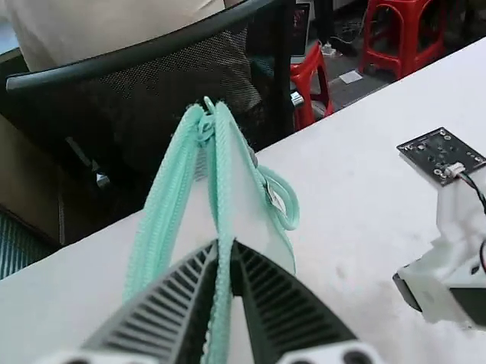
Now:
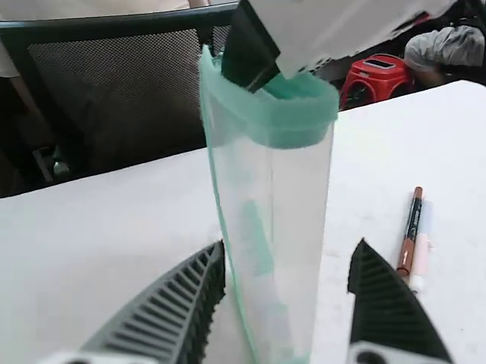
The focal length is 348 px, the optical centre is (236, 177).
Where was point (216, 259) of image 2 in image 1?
on the gripper
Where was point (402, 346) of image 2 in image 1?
on the gripper
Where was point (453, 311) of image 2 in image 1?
out of view
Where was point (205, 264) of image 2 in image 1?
on the gripper
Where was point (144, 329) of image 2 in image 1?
on the gripper
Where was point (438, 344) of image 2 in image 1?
on the gripper
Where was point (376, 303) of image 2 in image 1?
on the gripper
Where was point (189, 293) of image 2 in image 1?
on the gripper
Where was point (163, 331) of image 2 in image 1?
on the gripper
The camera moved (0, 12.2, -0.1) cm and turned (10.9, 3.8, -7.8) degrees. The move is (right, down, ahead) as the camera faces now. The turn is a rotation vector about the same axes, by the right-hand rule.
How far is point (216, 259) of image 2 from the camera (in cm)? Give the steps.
Same point in image 1: it moves with the camera, so can't triangulate
Depth ≈ 11.7 cm
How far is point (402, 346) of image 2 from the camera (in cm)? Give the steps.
Same point in image 1: it moves with the camera, so can't triangulate
Depth ≈ 7.8 cm
